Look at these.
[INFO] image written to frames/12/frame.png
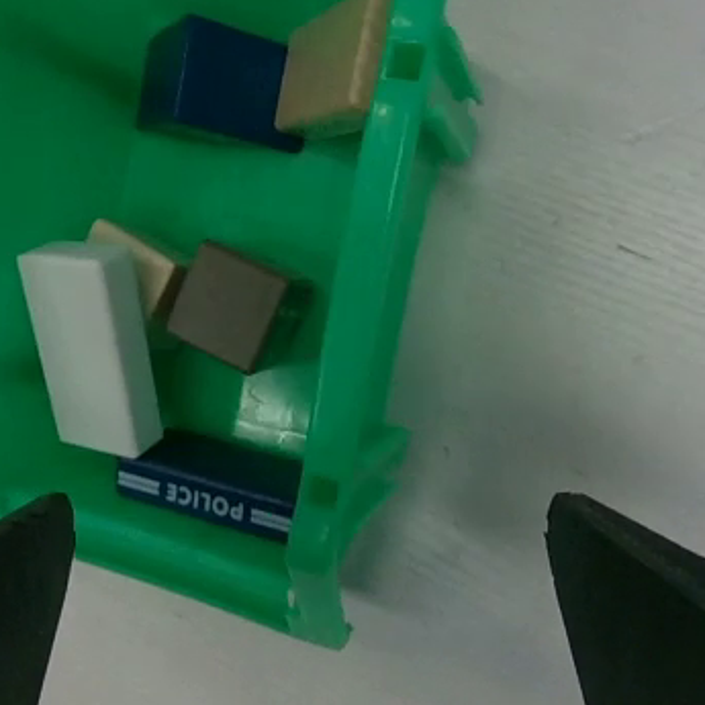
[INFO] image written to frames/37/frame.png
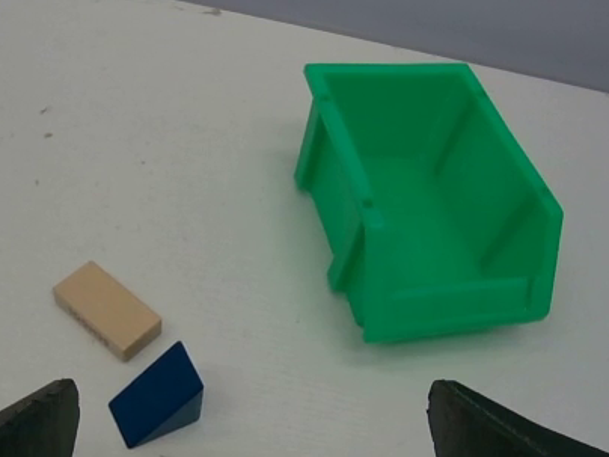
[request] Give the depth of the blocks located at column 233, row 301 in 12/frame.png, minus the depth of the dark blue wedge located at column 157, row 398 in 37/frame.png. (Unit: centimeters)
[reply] -7.4 cm
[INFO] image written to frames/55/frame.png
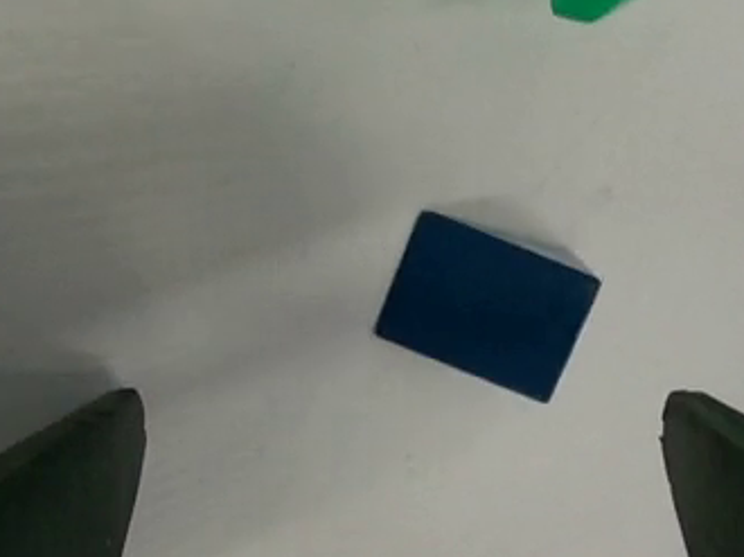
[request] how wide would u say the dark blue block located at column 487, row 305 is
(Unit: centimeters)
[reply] Around 4.0 cm
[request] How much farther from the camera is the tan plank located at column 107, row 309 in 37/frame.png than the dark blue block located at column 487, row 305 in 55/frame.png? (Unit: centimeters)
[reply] 14.5 cm
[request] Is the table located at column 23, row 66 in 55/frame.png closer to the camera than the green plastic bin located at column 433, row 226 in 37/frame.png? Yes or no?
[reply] Yes
